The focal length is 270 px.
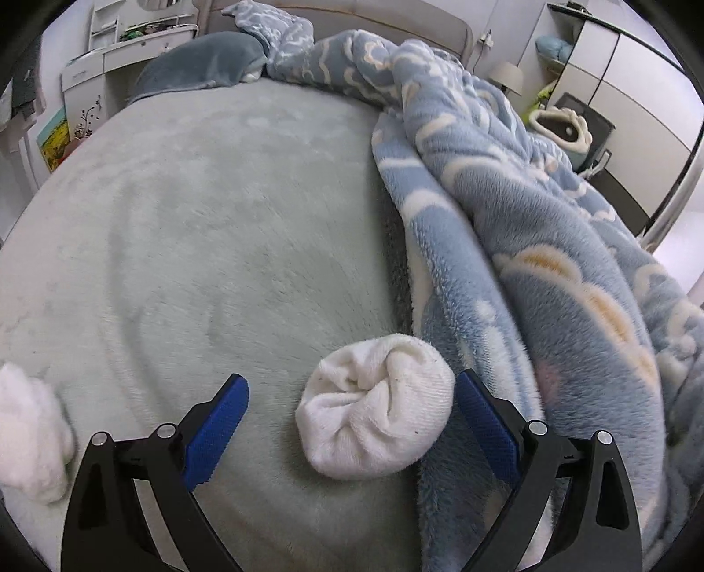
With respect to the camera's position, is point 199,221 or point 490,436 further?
point 199,221

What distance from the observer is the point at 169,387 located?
0.345ft

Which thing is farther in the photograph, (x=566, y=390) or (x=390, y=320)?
(x=390, y=320)

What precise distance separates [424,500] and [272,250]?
0.565 ft

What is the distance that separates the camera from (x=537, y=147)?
0.450m

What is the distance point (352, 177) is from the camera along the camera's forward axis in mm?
265

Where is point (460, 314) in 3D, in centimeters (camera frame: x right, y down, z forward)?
(5.1, 0.9, 12.1)

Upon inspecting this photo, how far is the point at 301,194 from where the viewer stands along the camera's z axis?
8.84 inches

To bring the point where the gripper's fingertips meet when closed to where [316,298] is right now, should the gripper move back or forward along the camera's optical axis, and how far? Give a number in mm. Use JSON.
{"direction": "forward", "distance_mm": 33}

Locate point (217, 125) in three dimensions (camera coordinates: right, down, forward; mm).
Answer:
(-192, -244, 293)

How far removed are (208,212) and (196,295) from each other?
0.081m

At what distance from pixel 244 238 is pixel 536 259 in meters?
0.185

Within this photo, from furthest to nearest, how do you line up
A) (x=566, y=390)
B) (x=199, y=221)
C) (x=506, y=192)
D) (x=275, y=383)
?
(x=199, y=221) → (x=506, y=192) → (x=275, y=383) → (x=566, y=390)

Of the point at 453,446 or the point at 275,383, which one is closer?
the point at 453,446

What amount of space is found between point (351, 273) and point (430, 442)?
0.403ft

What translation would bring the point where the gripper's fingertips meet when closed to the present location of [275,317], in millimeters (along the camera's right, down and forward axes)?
(-44, -25, 19)

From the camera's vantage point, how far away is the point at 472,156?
0.183 meters

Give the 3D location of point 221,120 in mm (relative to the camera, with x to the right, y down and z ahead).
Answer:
(-195, -262, 306)

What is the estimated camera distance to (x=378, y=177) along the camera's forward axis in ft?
0.915

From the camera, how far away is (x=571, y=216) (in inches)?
4.54

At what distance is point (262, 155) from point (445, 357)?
267mm

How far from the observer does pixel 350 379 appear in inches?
4.06

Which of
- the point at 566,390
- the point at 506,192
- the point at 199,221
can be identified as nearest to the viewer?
the point at 566,390

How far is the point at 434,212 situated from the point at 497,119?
26.5 centimetres

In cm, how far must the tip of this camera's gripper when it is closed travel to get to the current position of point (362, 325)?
3.6

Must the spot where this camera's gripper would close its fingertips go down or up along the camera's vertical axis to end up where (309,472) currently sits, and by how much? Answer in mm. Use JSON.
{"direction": "down", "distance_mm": 43}

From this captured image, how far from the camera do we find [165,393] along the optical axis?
102mm
